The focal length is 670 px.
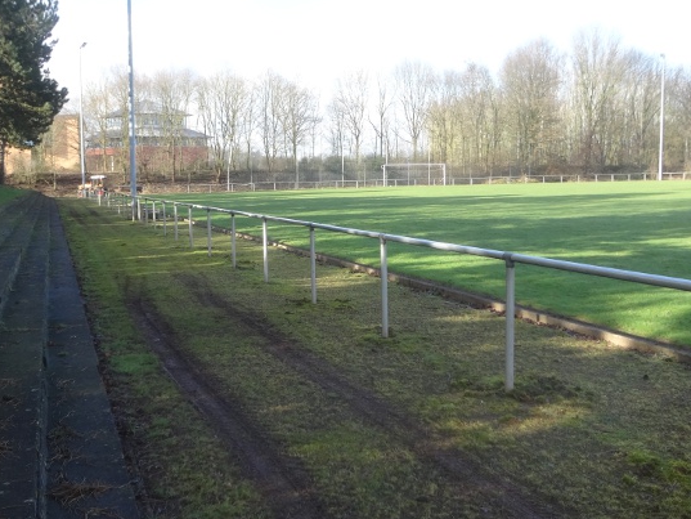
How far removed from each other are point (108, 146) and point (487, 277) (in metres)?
74.1

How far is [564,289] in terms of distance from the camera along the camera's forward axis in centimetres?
885

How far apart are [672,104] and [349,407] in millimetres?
85477

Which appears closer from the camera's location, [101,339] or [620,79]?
[101,339]

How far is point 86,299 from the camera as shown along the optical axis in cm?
831

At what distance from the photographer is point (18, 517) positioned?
8.52ft

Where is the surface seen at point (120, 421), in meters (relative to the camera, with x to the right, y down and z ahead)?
(-1.40, 1.01, 4.04)

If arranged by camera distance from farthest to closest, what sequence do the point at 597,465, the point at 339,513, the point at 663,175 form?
the point at 663,175, the point at 597,465, the point at 339,513

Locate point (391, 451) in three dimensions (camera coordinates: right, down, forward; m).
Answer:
(0.24, 1.04, 3.68)

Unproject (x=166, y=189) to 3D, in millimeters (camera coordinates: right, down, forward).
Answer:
(-19702, -7631, 71994)

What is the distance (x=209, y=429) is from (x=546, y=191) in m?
46.2

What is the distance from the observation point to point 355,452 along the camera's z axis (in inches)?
144

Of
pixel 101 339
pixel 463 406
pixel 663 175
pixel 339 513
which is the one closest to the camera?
pixel 339 513

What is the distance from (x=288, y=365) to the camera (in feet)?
17.7

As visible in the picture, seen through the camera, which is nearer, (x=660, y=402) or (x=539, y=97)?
(x=660, y=402)

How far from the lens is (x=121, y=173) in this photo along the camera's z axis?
3000 inches

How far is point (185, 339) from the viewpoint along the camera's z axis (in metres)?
6.27

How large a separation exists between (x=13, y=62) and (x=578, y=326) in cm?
2518

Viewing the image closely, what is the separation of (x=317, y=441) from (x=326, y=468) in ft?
1.21

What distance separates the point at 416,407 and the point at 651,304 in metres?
4.51

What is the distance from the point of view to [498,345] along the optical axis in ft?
20.0

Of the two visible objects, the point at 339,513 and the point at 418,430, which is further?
the point at 418,430

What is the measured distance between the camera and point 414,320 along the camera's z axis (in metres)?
7.18
